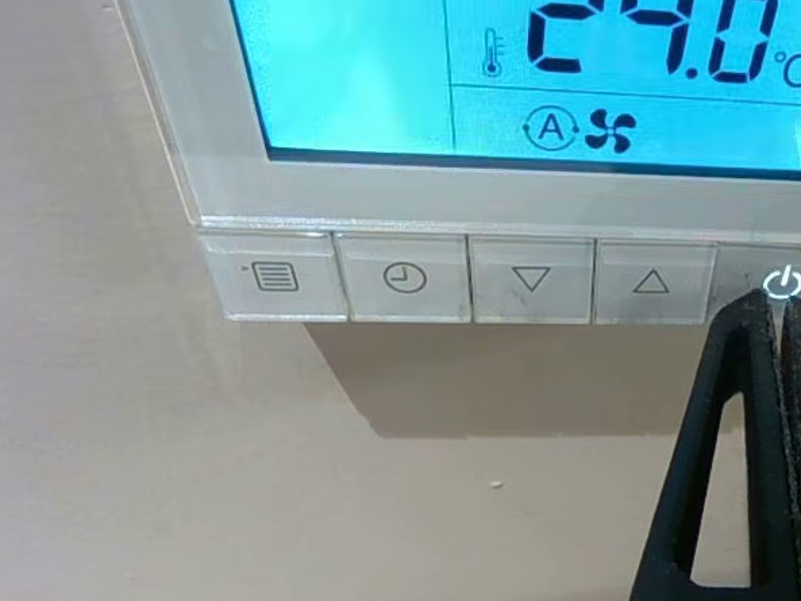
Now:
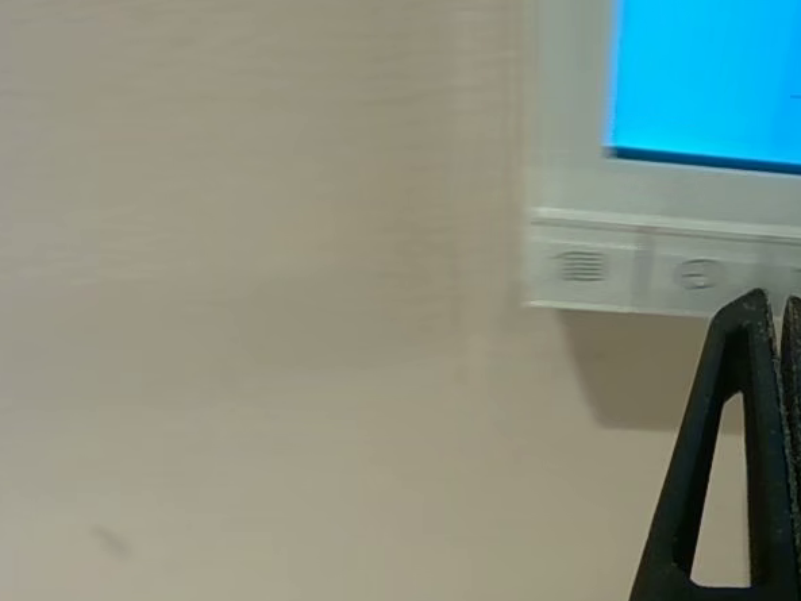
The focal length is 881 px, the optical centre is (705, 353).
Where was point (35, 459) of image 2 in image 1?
out of view
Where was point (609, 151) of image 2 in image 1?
[265, 153]
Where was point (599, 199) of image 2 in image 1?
[269, 204]
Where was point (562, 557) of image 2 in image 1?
[373, 574]
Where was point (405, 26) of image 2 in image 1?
[45, 25]
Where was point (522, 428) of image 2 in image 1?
[294, 446]
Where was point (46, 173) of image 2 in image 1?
out of view
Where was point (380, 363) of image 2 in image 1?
[120, 388]
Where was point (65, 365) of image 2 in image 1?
out of view
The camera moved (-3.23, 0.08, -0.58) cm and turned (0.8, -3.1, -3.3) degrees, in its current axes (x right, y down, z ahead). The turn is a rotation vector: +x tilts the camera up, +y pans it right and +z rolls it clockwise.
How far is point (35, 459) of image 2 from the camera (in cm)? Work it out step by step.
In image 1: out of view, so can't triangulate
Estimated depth ≈ 17.0 cm
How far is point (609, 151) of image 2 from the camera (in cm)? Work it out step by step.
In image 1: (265, 153)
Lens distortion: small
With the camera's turn undone = (265, 153) rotated by (-0.8, 3.1, 3.3) degrees = (336, 148)
Shift in x = 336 - 609 = -273 px
Pixels from centre = 336 - 705 = -369 px
Depth = (focal length · move right - pixels from centre · move ahead) / shift = (881 · (-3.23) - (-369) · (-0.58)) / (-273) = (-2845.63 - 214.02) / (-273) = -3059.65 / (-273) = 11.2 cm
